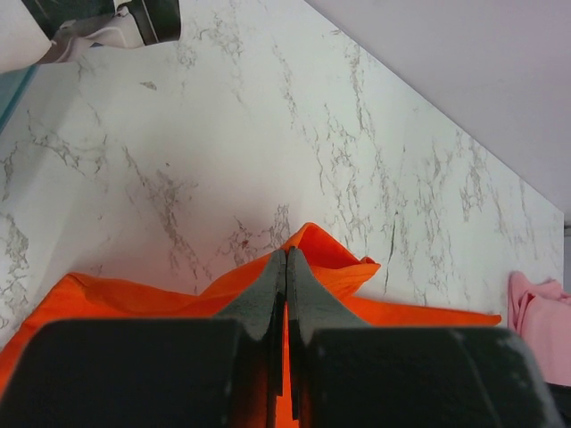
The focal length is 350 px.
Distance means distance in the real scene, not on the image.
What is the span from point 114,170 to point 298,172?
162mm

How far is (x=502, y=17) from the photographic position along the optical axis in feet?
1.10

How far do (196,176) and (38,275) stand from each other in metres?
0.13

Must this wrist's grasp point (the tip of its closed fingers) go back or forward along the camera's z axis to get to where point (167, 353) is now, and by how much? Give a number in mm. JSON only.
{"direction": "back", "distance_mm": 118}

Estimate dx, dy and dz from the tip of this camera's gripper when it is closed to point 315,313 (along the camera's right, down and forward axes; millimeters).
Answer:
(8, 5, -67)

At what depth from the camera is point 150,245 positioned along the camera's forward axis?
0.841 feet

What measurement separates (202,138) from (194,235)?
8.0cm

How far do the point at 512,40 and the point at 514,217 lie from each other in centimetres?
33.4

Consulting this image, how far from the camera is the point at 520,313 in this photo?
0.54m

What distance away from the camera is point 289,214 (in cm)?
32.9

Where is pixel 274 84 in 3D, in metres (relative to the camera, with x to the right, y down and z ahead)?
(-0.016, -0.125, 0.333)

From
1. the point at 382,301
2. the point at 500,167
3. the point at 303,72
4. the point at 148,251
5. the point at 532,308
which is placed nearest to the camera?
the point at 148,251

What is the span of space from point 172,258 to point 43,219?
0.09 meters

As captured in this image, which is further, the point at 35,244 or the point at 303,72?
the point at 303,72

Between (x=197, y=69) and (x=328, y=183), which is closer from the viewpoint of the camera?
(x=197, y=69)

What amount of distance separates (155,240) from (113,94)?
0.11m

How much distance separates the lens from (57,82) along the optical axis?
0.761 feet

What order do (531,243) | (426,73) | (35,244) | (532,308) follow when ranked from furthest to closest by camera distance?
(531,243), (532,308), (426,73), (35,244)

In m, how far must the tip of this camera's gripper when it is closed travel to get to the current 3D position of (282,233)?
0.17

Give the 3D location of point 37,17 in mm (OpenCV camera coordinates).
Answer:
(-95, -74, 130)

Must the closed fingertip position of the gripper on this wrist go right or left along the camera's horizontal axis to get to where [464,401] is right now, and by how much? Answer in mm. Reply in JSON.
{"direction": "right", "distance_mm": 16}

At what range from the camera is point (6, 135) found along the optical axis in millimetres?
214

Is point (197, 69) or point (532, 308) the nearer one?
point (197, 69)

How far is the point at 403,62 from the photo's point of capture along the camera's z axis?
16.76 inches

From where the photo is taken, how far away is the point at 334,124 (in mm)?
373

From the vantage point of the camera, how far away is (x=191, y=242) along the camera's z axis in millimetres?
274

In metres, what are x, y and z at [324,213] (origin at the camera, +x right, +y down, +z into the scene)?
(0.034, -0.002, 0.353)
